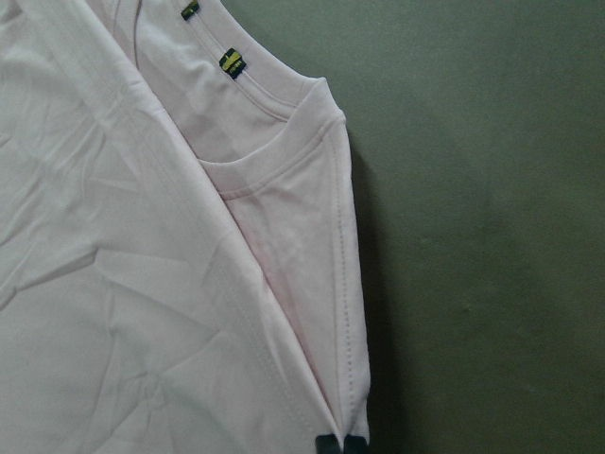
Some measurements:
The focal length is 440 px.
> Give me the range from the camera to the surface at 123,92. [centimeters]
26.8 cm.
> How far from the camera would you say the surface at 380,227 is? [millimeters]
210 mm.
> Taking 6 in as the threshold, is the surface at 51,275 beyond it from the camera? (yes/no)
Yes.
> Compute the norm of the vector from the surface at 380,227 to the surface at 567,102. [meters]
0.096 m.
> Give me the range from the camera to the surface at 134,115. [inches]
10.3 in.
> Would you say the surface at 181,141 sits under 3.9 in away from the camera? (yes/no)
No.
